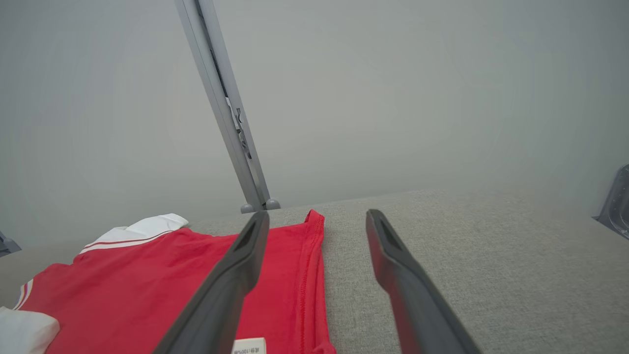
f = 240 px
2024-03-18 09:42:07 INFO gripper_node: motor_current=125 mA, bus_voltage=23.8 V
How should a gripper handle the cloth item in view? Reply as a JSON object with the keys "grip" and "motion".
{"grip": "pinch a raised fold or edge gently", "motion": "lift slowly so the cloth does not snag or bunch up"}
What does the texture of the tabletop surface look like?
The surface has a fine, speckled grey texture.
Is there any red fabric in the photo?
Yes, there is a piece of red fabric lying on the surface.
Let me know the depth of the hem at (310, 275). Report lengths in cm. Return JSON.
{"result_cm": 22.5}
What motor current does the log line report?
The log line reports a motor current of 125 mA.
